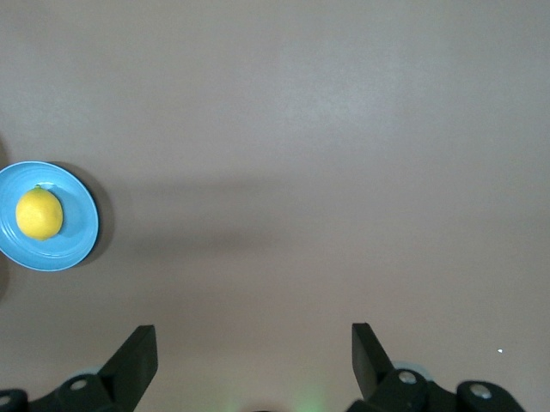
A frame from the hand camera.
> Please tell me the depth of pixel (456, 66) as seen from the camera.
A) 109.1 cm B) 54.0 cm C) 220.1 cm
B
> When you look at this picture and think about how far things are from the camera, which would you say is nearer, pixel (375, 71) or pixel (286, 296)?
A) pixel (375, 71) B) pixel (286, 296)
A
> what depth is pixel (195, 275) at
A) 36.3 cm B) 61.8 cm
B
> What's the distance from my viewpoint to pixel (381, 147)?
A) 33.8 cm B) 56.8 cm
B
